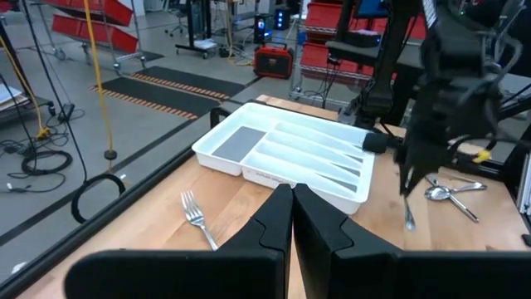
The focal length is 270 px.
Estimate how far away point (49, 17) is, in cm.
347.5
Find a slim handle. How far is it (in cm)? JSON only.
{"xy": [456, 202], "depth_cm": 57.0}
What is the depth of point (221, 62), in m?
4.000
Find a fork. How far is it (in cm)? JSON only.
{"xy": [192, 211], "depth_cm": 50.1}
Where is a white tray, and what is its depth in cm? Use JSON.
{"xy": [275, 144], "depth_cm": 64.6}
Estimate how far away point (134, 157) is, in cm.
199.7
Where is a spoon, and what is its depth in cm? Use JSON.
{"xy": [437, 192], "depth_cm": 59.4}
